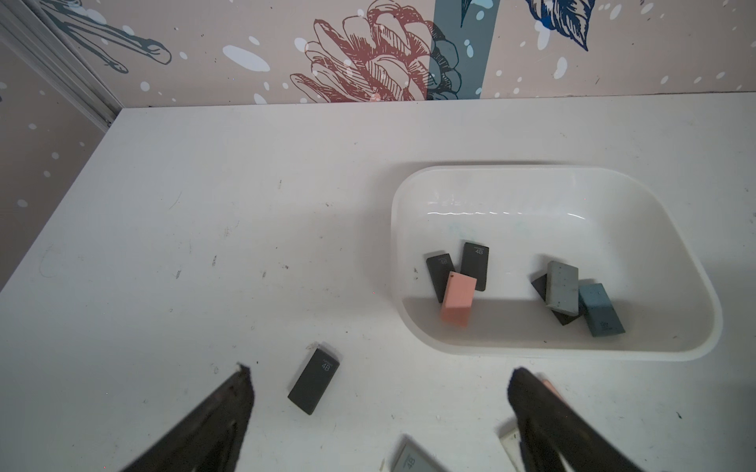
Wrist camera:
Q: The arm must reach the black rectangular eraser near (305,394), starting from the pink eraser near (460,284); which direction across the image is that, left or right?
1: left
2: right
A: 1: left
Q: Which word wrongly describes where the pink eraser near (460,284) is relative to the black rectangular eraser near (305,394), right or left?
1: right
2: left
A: 2: left
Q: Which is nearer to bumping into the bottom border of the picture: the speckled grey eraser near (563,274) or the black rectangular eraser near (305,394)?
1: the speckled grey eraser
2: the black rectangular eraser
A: 2: the black rectangular eraser
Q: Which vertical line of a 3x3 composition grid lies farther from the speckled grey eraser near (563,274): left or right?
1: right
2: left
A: 2: left
